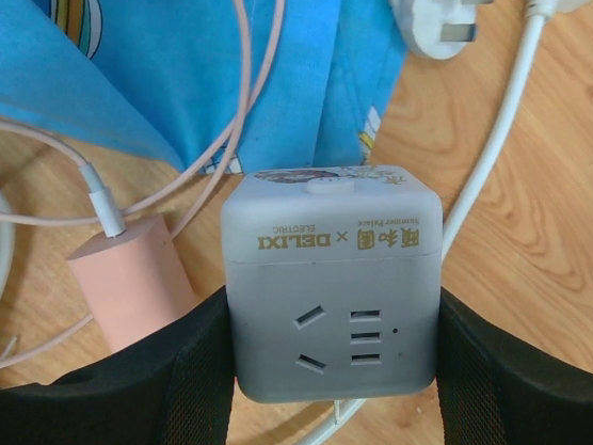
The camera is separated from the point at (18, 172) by 0.19 metres.
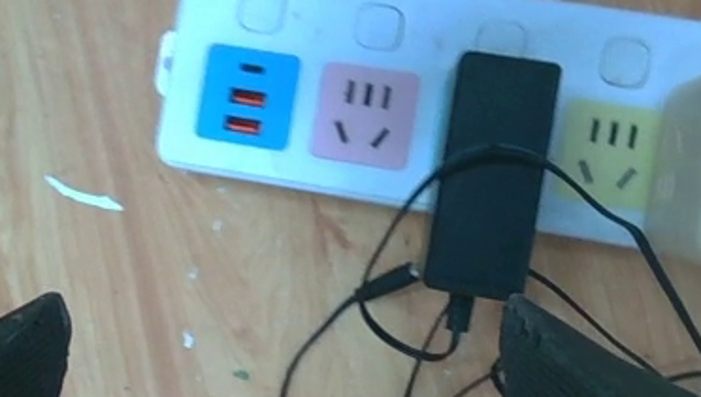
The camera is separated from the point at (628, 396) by 0.10 metres.
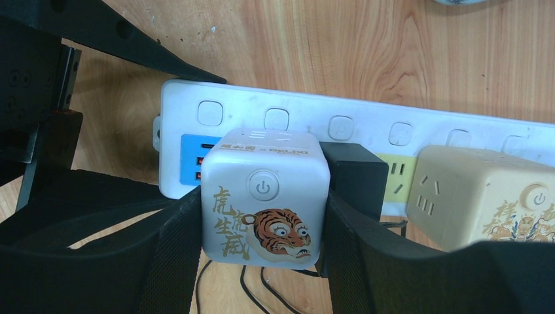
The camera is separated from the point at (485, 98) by 0.22 metres.
